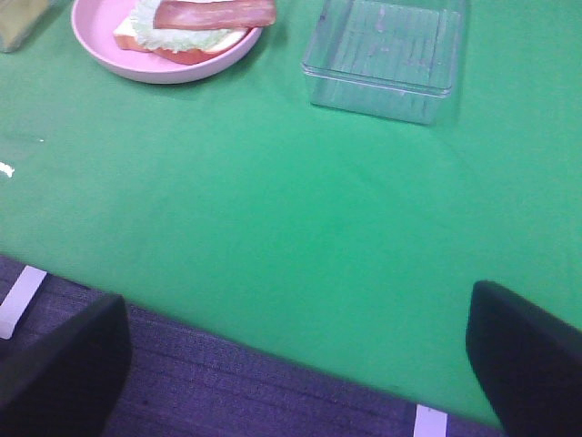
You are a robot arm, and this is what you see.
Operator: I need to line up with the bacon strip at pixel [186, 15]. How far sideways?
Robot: 0.094 meters left
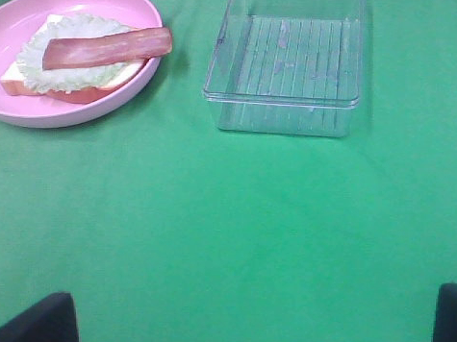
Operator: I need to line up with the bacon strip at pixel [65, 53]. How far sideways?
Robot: 0.160 meters left
